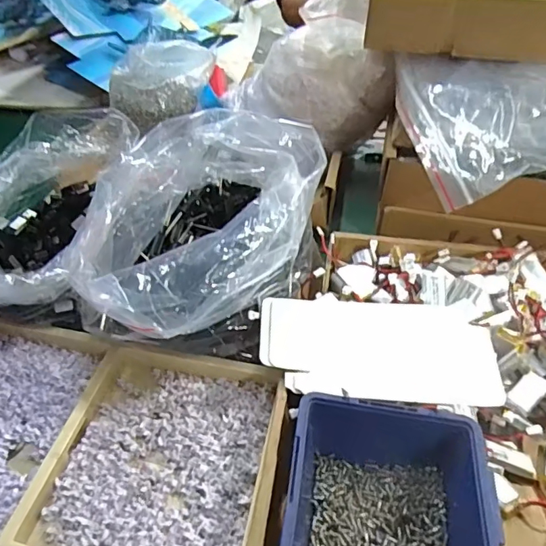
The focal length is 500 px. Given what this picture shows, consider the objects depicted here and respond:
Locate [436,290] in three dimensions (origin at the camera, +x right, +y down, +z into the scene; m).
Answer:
(0.141, 0.017, 0.451)

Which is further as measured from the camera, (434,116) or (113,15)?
(113,15)

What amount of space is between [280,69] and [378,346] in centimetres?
41.5

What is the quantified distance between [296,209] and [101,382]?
22.2cm

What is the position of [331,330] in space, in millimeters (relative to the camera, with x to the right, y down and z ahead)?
(47, 50, 424)

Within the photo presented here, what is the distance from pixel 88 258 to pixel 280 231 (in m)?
0.16

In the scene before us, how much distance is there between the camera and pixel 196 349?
0.43 metres

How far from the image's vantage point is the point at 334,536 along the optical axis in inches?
13.21

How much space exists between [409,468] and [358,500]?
0.145 ft

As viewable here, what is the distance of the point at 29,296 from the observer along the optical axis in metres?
0.40

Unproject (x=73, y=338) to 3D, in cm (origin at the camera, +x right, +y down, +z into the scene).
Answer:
(-19.3, 6.3, 45.6)

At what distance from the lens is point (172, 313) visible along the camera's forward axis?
38.2cm

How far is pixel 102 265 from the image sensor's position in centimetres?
41.3

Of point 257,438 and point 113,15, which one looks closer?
point 257,438

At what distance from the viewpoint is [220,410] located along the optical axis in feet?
1.33

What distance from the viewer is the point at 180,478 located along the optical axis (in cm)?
36.3

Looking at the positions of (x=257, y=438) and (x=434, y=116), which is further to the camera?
(x=434, y=116)

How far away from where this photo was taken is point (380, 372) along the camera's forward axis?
403mm

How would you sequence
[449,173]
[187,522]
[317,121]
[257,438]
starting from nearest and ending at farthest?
1. [187,522]
2. [257,438]
3. [449,173]
4. [317,121]

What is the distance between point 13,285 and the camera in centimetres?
40.2

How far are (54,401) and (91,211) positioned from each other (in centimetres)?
16.8

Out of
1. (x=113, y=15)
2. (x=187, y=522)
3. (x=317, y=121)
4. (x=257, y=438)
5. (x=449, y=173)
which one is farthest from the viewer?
(x=113, y=15)

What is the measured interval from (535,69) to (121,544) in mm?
568
